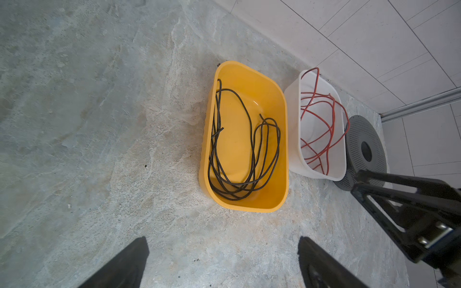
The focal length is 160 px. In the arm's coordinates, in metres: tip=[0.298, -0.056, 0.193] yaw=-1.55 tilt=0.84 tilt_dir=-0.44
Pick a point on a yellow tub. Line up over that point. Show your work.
Yellow tub: at (260, 92)
Spot straight below the gripper: (168, 218)
Error right in the image: about 0.166 m
Error up in the image: about 0.236 m
Image right, in the arm's axes = (cos(yaw), sin(yaw)) = (cos(-1.55), sin(-1.55)) = (0.021, -1.000)
Image up, in the arm's axes = (-sin(yaw), cos(yaw)) = (1.000, 0.021)
Move = error right * image right + error up * image up = 0.166 * (0.021, -1.000) + 0.236 * (1.000, 0.021) = (0.239, -0.161) m
Target = tip + move = (0.298, -0.056) + (0.239, -0.161) = (0.537, -0.217) m
Distance to move = sqrt(0.239^2 + (-0.161)^2) = 0.288 m
Already lined up (within 0.02 m)? 0.288 >= 0.02, so no
